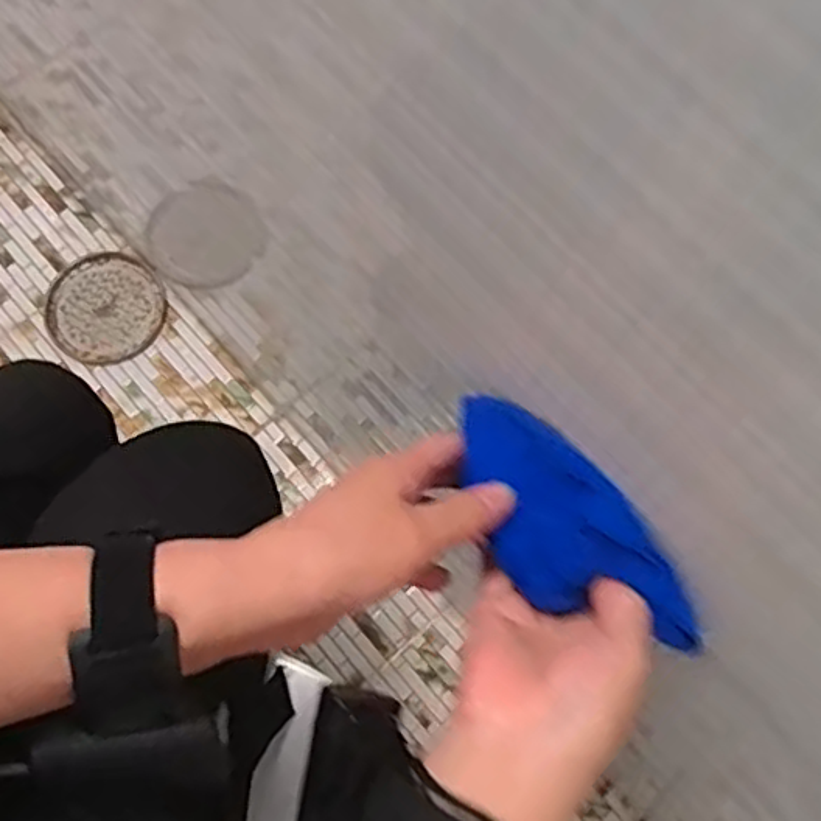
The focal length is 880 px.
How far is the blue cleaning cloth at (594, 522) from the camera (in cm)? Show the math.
Endpoints: (466, 396), (695, 652)
Actual size ≈ 15.0 cm
Size in pixels = √((695 - 466)² + (652 - 396)²) = 343 px
Distance = focal length × actual size / size in pixels = 880 × 15.0 / 343 = 38.5 cm
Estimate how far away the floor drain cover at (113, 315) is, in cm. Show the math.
Endpoints: (44, 308), (168, 308)
Actual size ≈ 15.3 cm
Size in pixels = 168 - 44 = 124 px
Distance = focal length × actual size / size in pixels = 880 × 15.3 / 124 = 108.6 cm
